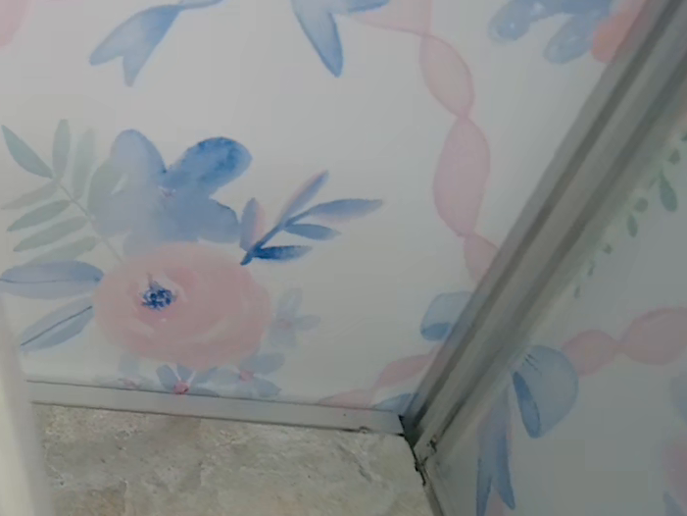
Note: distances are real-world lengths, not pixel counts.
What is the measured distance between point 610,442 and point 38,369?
1.347 feet

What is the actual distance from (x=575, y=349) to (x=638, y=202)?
0.098 meters

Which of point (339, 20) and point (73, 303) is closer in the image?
point (339, 20)

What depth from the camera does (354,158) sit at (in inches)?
19.57

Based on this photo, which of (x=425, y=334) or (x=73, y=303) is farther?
(x=425, y=334)

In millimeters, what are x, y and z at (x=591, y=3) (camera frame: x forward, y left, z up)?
(482, -127, 136)

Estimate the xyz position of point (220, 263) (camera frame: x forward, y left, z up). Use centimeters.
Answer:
(51.9, 9.4, -0.3)

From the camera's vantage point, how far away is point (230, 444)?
542mm

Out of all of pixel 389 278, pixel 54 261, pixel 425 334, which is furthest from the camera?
pixel 425 334

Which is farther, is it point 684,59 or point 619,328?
point 619,328

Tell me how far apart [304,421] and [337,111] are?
10.26 inches

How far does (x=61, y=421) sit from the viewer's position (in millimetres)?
494

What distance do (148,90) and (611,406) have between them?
0.351 meters

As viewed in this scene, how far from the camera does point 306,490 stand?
536 millimetres

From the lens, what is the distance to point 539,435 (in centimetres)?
56.9

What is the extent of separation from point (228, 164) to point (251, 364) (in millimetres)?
188

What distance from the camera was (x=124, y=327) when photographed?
0.529 metres

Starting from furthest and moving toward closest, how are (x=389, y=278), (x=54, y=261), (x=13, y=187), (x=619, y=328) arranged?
(x=389, y=278) → (x=619, y=328) → (x=54, y=261) → (x=13, y=187)

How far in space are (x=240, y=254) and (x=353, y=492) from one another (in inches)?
7.76

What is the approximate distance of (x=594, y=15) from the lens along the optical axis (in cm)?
48.8

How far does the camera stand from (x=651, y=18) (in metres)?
0.485

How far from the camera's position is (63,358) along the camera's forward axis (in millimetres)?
529

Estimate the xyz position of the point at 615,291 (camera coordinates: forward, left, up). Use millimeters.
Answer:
(525, -157, -23)
